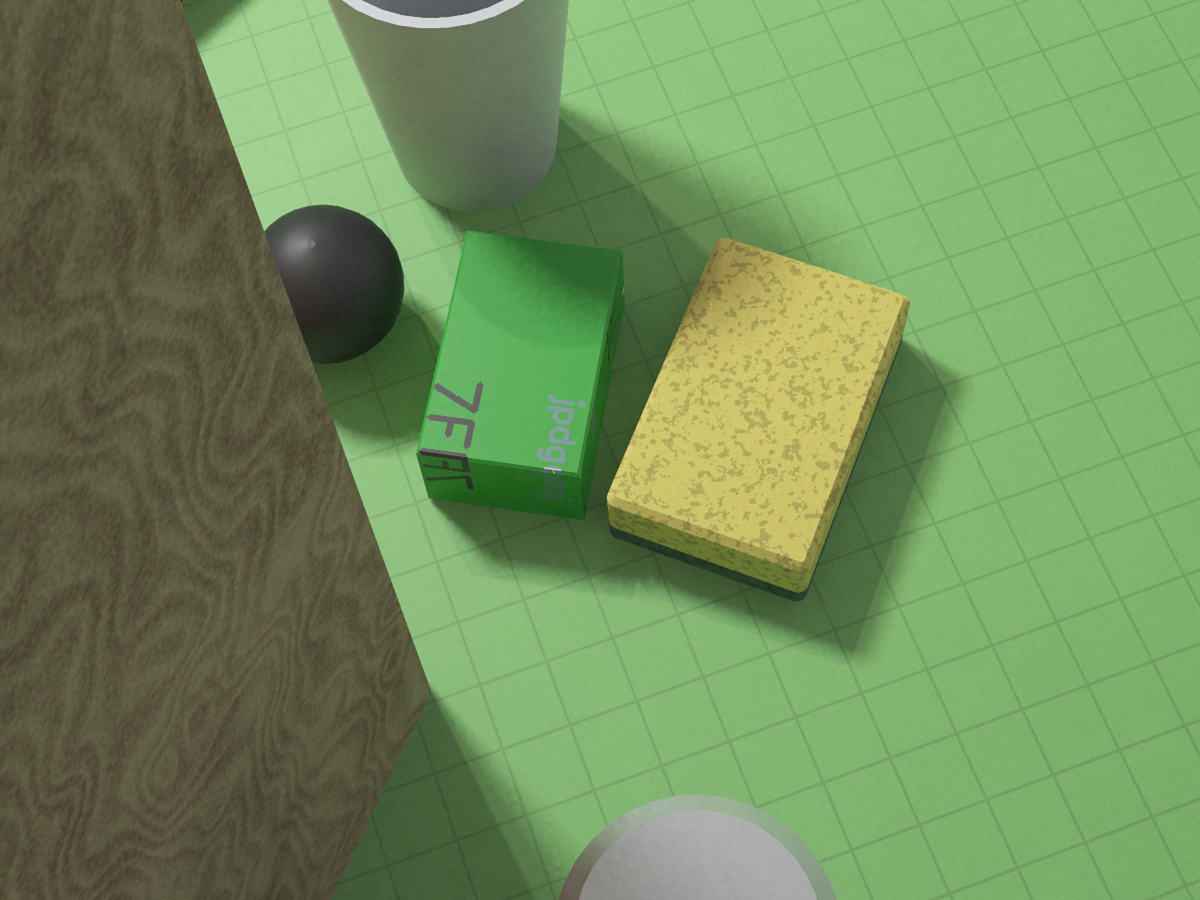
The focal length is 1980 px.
(1) Estimate how far from the lens the sponge located at (758, 418) is.
Solution: 52.1 cm.
(2) Answer this for the image: the ball located at (337, 279) closer to the camera than the spot at (120, 715)? Reply YES or NO.
Solution: NO.
(3) What distance separates the spot at (545, 22) from the camera?
Solution: 50.5 cm.
(4) Range to the box located at (523, 375)?
Solution: 52.2 cm.
(5) What's the z-distance of the spot at (388, 370) from the camera?
Solution: 55.8 cm.
(6) From the camera, how far is the spot at (567, 865)?
Solution: 49.9 cm.
(7) Checking: how far is the box located at (523, 375) from the ball located at (337, 279)?
Solution: 5.6 cm.
(8) Estimate the true distance between the sponge located at (758, 418) and the spot at (120, 715).
Solution: 23.7 cm.
